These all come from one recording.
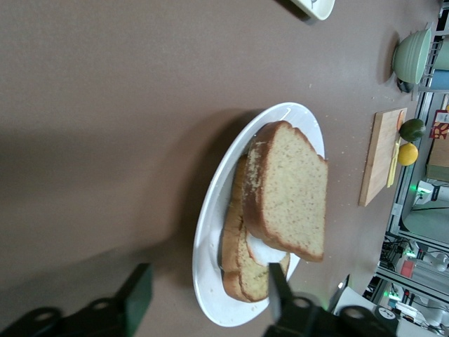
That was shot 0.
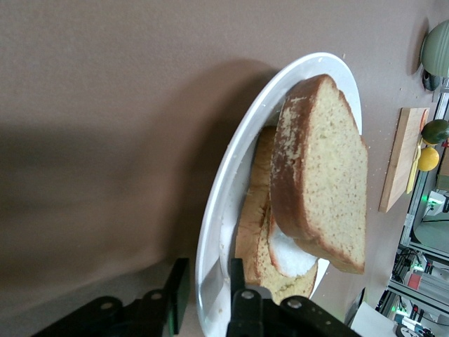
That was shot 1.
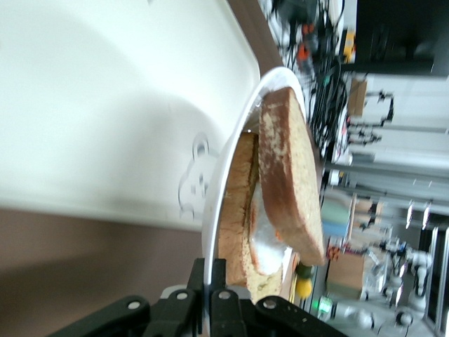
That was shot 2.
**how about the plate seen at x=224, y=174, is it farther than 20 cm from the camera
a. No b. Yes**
a

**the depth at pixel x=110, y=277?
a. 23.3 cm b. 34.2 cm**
a

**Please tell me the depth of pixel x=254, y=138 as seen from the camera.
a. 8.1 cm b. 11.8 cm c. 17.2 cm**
c

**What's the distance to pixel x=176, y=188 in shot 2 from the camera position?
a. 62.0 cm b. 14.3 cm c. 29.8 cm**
c

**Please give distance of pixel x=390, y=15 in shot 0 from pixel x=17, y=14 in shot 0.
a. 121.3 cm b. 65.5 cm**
b

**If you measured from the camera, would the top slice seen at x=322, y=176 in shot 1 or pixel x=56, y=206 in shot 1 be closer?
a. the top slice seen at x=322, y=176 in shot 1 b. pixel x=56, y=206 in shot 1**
b

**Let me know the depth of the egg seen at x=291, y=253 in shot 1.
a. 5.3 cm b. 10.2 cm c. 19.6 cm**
c

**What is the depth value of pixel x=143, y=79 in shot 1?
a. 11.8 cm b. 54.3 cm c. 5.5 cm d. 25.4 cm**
a

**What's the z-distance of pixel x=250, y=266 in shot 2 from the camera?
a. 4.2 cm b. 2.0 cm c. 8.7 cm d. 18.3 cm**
d

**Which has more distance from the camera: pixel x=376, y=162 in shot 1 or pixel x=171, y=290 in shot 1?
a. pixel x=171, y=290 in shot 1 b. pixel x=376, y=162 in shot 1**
b

